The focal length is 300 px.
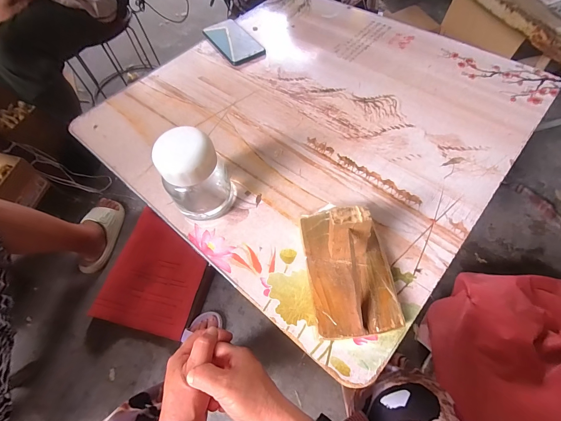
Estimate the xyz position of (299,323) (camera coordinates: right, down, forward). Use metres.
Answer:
(0.021, 0.122, 0.324)

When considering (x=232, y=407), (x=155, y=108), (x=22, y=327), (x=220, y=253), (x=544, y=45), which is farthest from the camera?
(x=22, y=327)

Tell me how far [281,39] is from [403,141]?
13.50 inches

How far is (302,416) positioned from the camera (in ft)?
0.955

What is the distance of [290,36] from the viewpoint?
609mm

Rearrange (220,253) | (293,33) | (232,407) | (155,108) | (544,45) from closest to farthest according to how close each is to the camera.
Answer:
(232,407), (220,253), (155,108), (293,33), (544,45)

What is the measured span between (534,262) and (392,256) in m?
0.728

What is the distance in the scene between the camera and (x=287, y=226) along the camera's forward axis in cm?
38.6

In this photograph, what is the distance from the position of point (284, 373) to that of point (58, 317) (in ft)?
2.197

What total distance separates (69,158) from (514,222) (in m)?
1.430

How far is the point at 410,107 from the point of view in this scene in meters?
0.482

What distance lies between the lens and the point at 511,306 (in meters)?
0.613

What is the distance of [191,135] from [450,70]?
0.470m

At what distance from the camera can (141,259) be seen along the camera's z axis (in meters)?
0.894

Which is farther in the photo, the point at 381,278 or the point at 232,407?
the point at 381,278

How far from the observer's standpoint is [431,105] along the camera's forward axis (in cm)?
48.0

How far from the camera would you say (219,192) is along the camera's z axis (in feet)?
1.283

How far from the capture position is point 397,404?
309 millimetres

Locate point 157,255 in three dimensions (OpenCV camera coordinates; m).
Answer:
(-0.368, 0.134, 0.898)

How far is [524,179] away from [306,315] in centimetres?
98.4

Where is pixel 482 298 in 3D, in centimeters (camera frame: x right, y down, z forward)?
(41.9, 18.3, 62.1)

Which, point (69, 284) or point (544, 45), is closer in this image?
point (544, 45)

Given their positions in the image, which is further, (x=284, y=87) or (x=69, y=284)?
(x=69, y=284)
